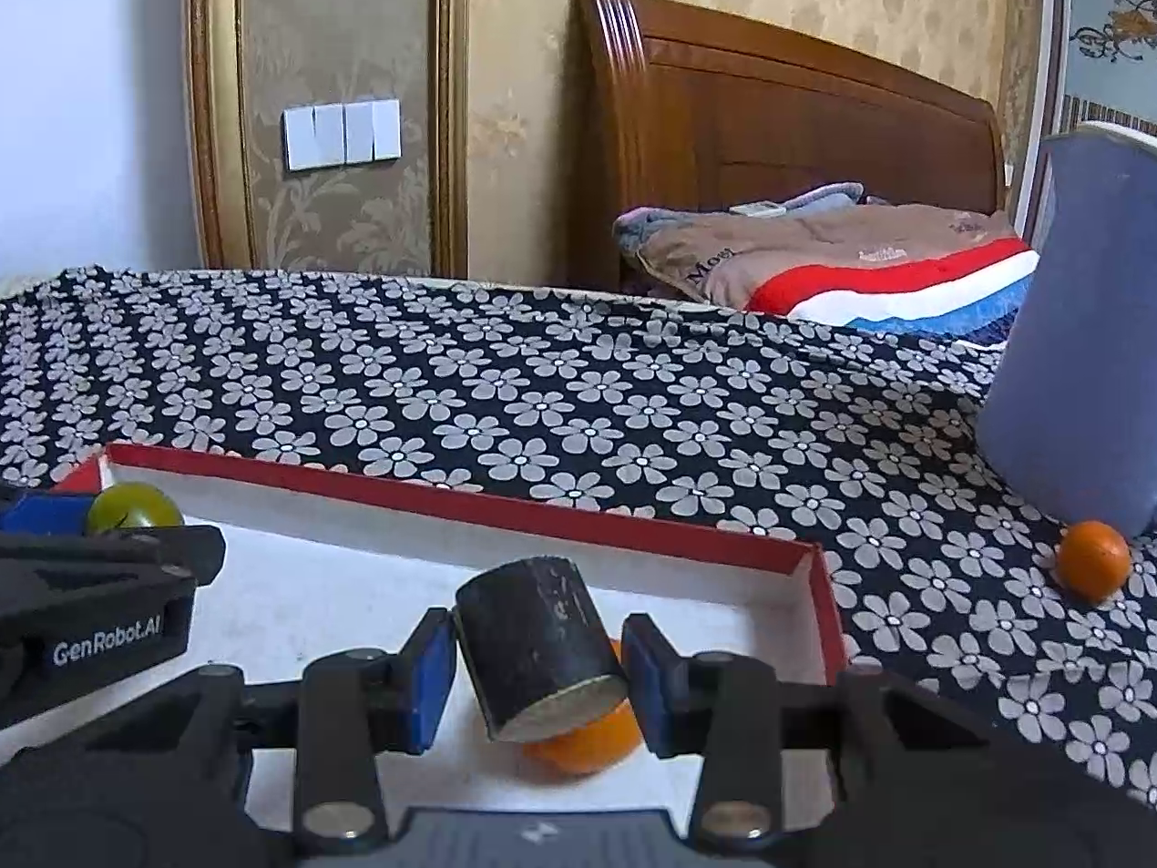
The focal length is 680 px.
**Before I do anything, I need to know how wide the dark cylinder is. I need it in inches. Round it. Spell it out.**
one inch

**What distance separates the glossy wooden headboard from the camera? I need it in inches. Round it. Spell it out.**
forty-four inches

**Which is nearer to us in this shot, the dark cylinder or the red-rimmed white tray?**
the dark cylinder

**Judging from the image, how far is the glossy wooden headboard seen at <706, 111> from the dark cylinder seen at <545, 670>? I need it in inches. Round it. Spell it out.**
forty-nine inches

